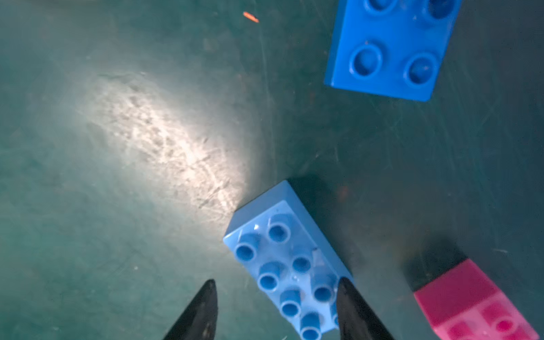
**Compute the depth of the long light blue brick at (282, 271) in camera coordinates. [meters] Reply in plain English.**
The camera is separated from the long light blue brick at (282, 271) by 0.095 meters.

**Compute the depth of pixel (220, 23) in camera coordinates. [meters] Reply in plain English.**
The camera is separated from pixel (220, 23) by 0.088 meters.

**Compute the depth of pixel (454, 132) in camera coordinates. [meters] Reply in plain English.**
The camera is separated from pixel (454, 132) by 0.095 meters.

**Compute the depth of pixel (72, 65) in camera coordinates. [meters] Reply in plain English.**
The camera is separated from pixel (72, 65) by 0.096 meters.

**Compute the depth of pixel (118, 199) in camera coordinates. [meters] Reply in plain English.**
The camera is separated from pixel (118, 199) by 0.114 meters.

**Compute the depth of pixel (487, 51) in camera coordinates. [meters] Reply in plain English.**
The camera is separated from pixel (487, 51) by 0.086 meters.

